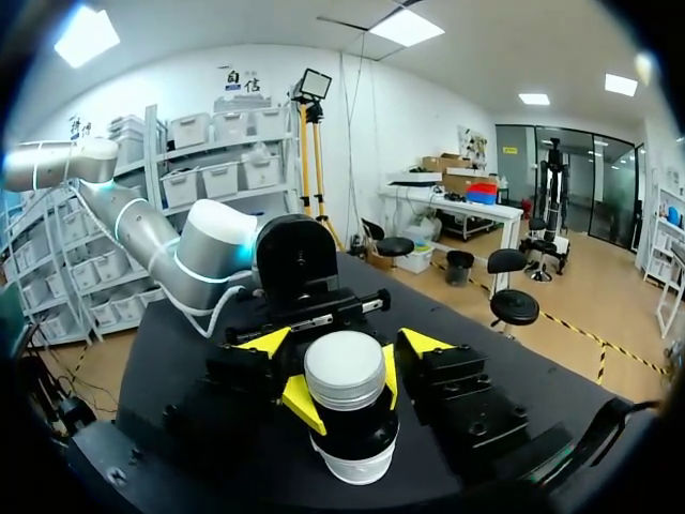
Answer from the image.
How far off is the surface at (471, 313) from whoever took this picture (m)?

About 1.505 m from the camera.

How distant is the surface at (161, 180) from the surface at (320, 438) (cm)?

It comes to 174.6 cm.

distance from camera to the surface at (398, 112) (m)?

It's about 2.531 m away.

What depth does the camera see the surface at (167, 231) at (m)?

Depth: 0.285 m.

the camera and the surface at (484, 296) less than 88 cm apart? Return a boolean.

False

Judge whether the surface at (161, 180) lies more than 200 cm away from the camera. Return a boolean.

False

